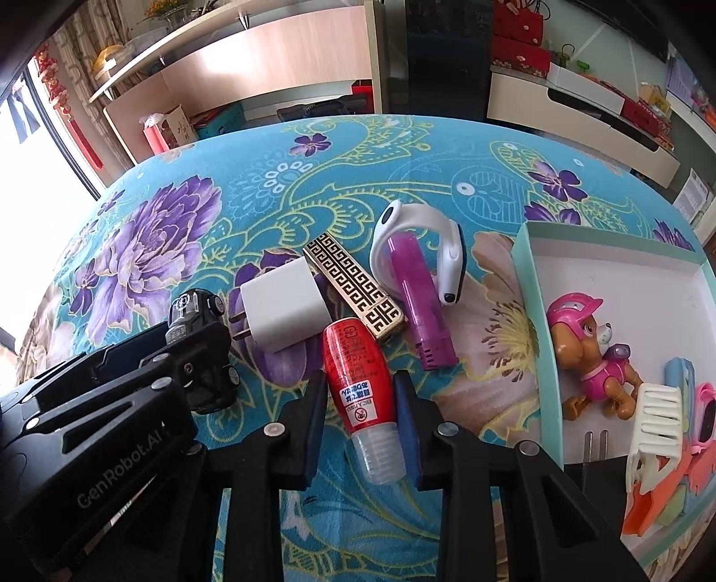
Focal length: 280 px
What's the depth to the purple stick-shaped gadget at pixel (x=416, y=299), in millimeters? Depth: 141mm.
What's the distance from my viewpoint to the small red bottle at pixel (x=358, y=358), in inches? I'd estimate 4.6in.
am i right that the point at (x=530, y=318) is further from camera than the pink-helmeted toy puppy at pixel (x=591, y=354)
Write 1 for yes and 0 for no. 1
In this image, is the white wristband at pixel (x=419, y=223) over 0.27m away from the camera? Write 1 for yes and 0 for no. 0
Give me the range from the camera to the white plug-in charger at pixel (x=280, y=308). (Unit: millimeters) I'd say 139mm.
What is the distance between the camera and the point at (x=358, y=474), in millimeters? About 115mm from the camera.
